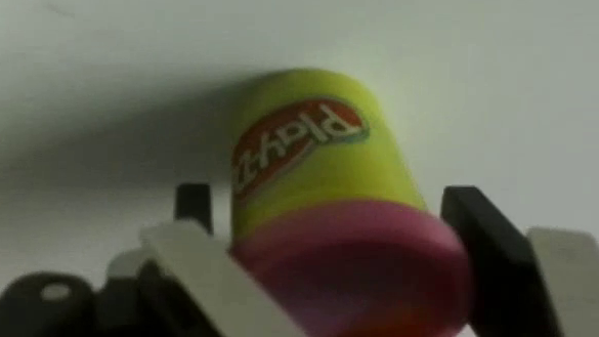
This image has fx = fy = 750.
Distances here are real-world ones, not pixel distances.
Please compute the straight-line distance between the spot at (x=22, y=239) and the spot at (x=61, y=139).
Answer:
Around 41 millimetres.
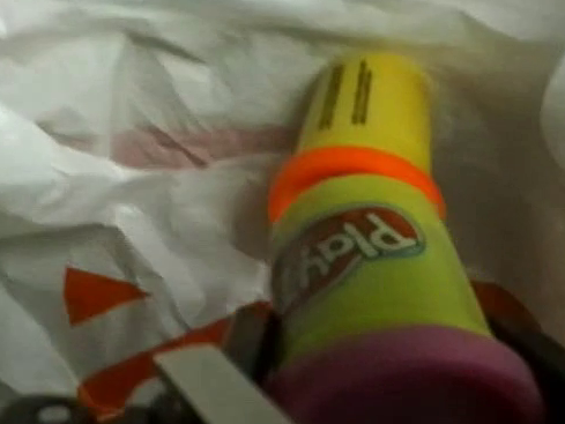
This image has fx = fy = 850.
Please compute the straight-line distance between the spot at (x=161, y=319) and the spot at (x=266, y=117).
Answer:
Around 94 millimetres.
